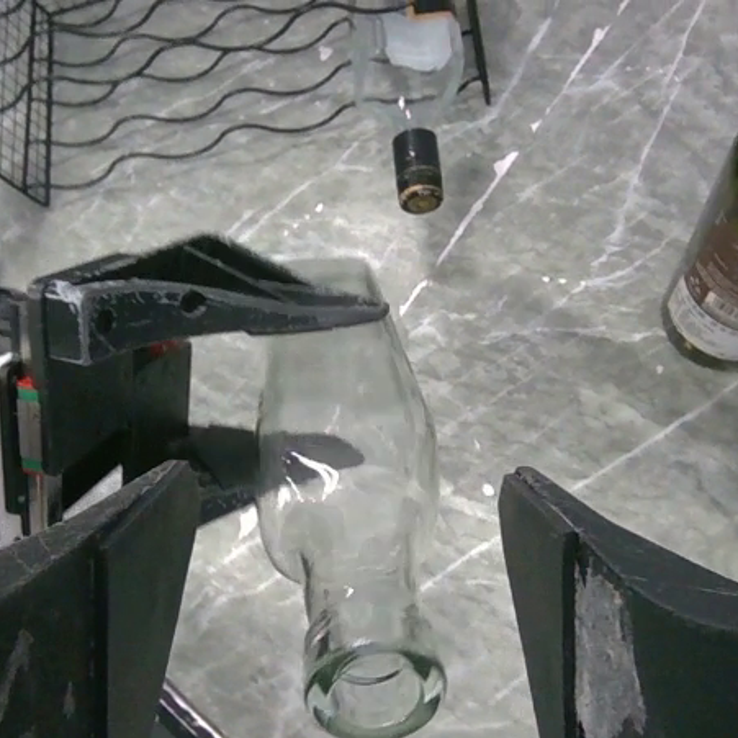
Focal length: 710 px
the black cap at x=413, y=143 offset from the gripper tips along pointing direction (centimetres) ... 32.3
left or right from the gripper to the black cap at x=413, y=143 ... right
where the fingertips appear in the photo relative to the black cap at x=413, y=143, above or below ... below
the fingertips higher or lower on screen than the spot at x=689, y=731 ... higher
